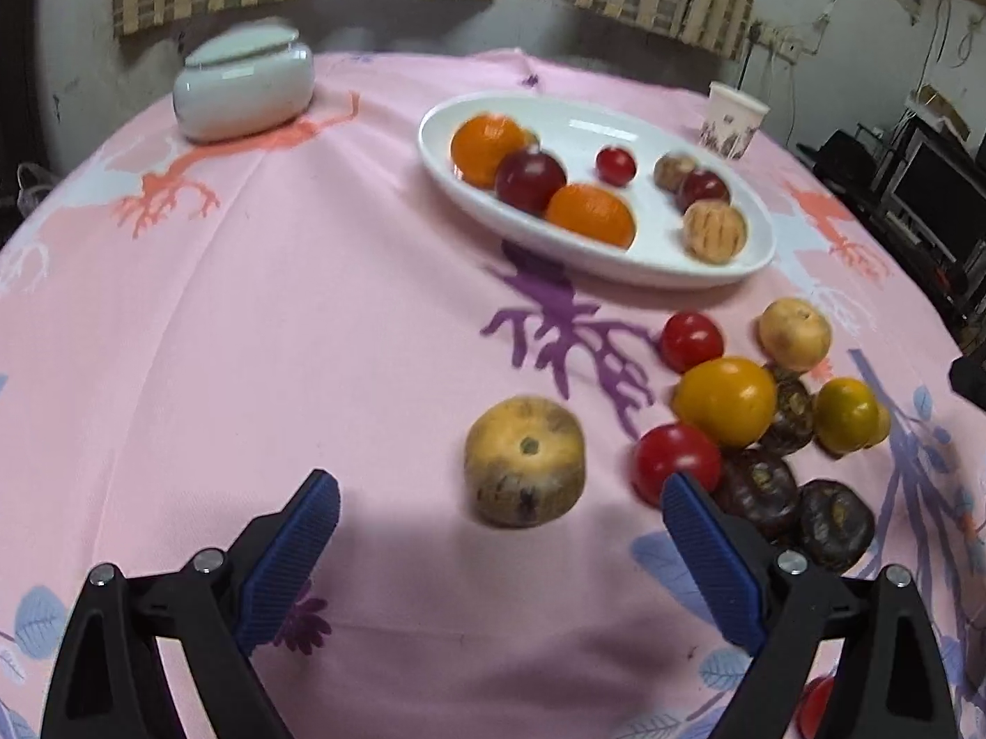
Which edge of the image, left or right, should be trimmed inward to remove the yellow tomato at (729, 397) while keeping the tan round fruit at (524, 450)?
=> Right
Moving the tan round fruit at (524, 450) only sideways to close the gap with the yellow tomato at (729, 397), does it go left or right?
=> Right
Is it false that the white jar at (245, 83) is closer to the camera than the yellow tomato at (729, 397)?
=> Yes
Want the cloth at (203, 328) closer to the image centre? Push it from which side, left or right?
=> Left
